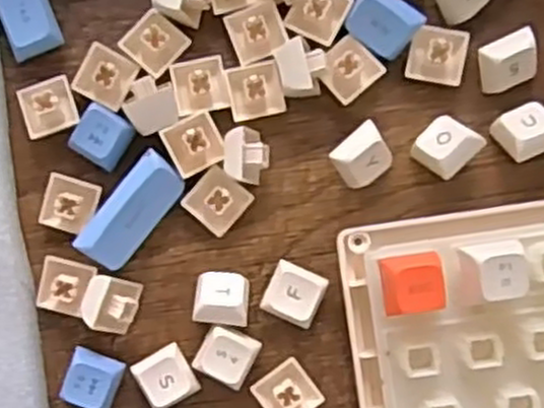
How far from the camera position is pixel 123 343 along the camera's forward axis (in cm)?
26.8

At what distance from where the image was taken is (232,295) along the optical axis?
259 mm

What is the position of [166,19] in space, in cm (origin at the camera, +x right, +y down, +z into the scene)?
(-3.6, -6.3, 26.6)

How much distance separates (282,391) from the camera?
0.857 ft

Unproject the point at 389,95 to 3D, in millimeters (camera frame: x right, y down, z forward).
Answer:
(39, -37, 279)

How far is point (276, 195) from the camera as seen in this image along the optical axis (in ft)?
0.898

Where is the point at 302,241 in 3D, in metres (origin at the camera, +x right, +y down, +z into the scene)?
(0.010, 0.013, 0.273)

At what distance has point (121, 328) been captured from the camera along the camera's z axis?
0.847 ft

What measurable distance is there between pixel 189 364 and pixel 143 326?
2.1 cm

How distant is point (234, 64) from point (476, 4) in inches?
3.23

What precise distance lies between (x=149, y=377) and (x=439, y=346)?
93 millimetres

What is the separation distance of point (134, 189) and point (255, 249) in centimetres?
4.7

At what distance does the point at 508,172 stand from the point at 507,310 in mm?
49

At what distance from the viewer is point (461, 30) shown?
0.273 meters

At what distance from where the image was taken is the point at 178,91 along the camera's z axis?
27.0 centimetres

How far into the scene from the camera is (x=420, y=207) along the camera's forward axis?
276mm

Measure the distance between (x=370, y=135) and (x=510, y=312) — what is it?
0.231 feet

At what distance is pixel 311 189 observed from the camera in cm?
27.5
